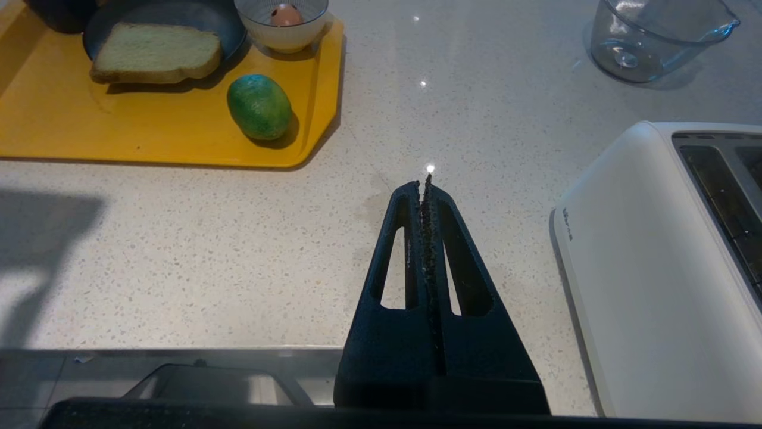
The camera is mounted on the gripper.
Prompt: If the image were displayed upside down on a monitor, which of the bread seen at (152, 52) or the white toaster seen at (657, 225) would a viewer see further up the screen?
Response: the white toaster

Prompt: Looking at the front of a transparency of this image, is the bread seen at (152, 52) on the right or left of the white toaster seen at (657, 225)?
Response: left

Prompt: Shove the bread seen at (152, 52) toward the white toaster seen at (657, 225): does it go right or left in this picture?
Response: right

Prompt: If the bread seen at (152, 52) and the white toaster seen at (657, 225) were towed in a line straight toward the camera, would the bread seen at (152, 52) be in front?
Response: no

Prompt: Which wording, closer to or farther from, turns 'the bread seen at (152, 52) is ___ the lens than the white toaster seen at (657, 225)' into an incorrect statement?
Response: closer to

